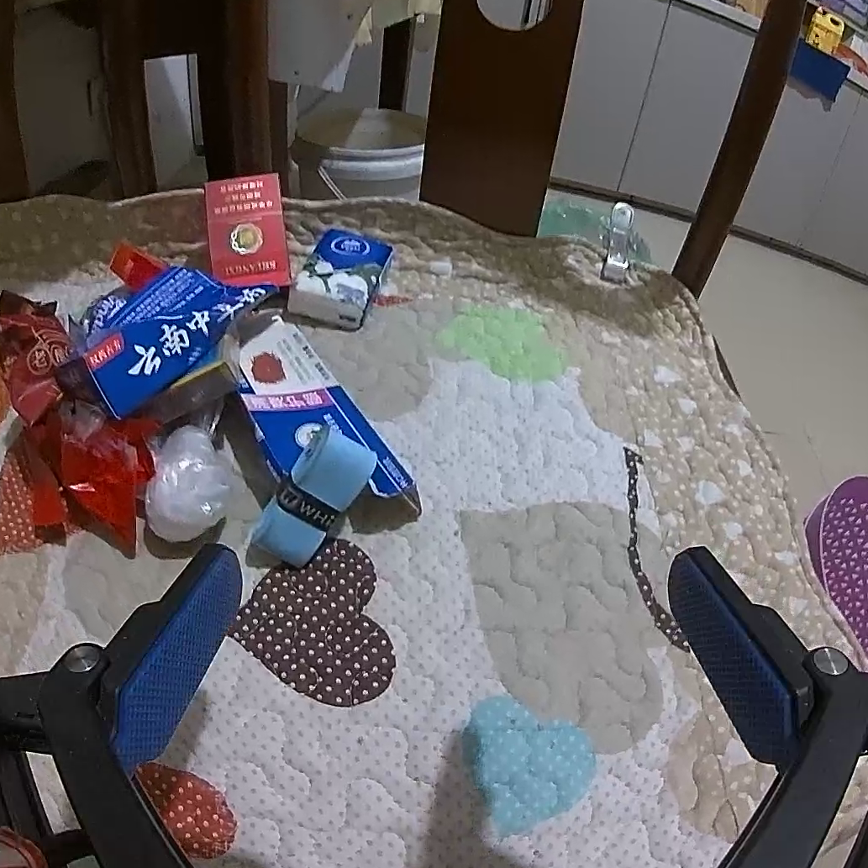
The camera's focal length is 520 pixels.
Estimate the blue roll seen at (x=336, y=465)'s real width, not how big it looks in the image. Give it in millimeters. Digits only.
28
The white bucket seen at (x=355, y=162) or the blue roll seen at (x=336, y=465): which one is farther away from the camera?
white bucket
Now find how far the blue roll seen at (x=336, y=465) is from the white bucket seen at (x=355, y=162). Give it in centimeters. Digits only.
73.9
